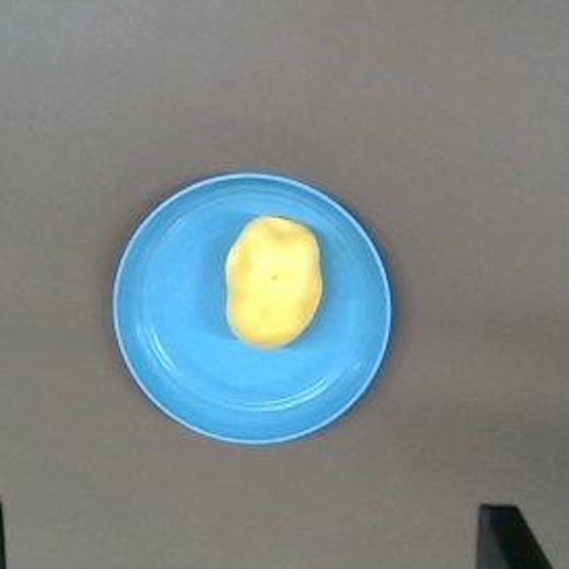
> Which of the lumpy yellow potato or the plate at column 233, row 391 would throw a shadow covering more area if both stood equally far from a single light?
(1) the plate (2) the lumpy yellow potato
(1)
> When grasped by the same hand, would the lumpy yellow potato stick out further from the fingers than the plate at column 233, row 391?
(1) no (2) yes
(1)
